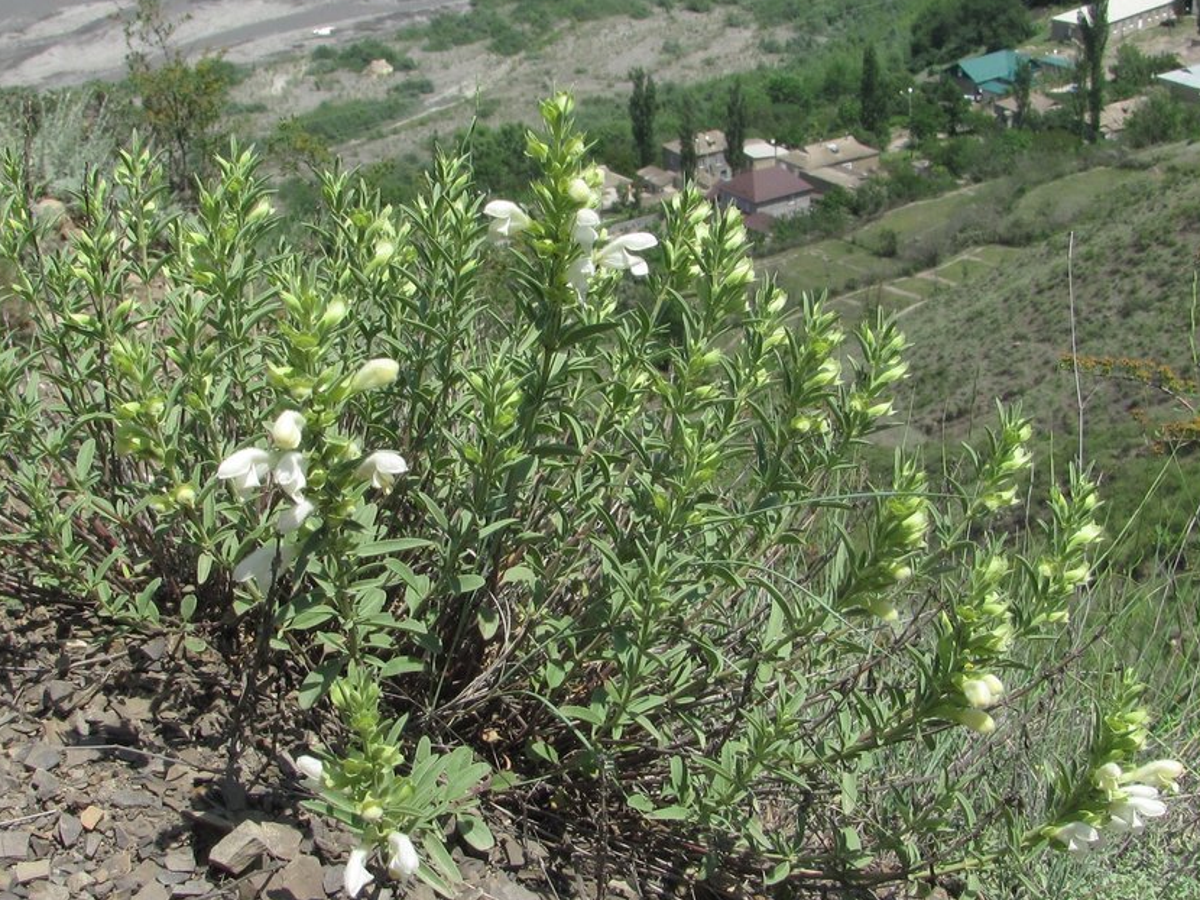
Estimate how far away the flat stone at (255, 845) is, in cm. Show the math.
Opposite edges: (208, 862), (300, 832)
Real size: about 16.2 cm
Size in the image = sqrt((300 - 208)^2 + (862 - 832)^2) = 97 px
Focal length: about 1360 px
Depth = focal length * real size / size in the image = 1360 * 16.2 / 97 = 227.1 cm
